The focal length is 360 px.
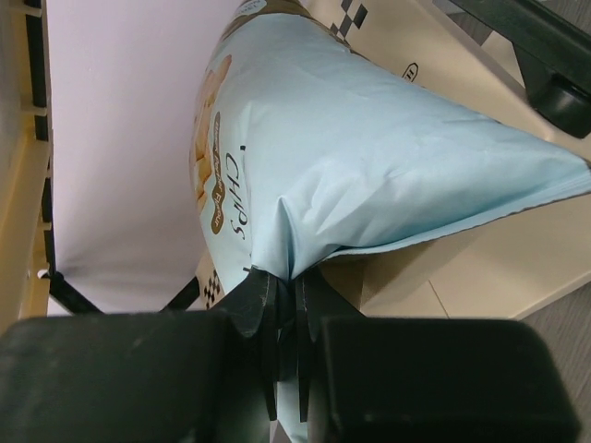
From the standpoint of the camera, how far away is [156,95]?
489 millimetres

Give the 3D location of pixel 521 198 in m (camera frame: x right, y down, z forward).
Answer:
(0.064, -0.006, 0.102)

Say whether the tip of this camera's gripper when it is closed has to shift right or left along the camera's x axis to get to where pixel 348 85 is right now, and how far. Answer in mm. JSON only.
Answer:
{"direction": "right", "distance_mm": 21}

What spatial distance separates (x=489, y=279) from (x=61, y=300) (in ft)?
1.72

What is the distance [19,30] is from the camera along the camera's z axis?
227mm

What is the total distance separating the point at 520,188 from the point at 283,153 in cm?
7.1

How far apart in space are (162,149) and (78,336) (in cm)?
52.1

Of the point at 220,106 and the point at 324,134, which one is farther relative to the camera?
the point at 220,106

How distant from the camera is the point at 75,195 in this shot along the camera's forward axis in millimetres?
477

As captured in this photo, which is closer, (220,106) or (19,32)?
(220,106)

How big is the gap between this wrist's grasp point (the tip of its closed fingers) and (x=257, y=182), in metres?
0.04

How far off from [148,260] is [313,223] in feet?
1.69

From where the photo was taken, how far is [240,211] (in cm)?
14.4

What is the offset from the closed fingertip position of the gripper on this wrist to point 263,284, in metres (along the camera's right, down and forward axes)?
(-0.007, 0.001, -0.040)

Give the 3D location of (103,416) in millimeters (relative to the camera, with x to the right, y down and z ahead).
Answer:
(-16, 16, 29)

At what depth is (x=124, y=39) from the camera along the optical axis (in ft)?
1.46

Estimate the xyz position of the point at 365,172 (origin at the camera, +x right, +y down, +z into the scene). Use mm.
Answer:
(19, -14, 102)

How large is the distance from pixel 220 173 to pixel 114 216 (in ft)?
1.37

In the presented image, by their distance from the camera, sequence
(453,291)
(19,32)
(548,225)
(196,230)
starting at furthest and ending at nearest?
1. (196,230)
2. (453,291)
3. (548,225)
4. (19,32)

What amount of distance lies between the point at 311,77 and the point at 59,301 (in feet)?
1.63

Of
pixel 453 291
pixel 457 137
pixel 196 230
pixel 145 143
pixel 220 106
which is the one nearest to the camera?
pixel 457 137

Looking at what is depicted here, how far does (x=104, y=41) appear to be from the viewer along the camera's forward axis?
1.415ft

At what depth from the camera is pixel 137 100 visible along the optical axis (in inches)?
18.78

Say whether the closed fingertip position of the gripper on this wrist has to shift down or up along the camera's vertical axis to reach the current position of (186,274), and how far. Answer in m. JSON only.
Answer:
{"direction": "down", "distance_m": 0.071}

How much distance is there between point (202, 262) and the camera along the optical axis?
1.791ft

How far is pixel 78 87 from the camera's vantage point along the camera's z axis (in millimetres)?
434
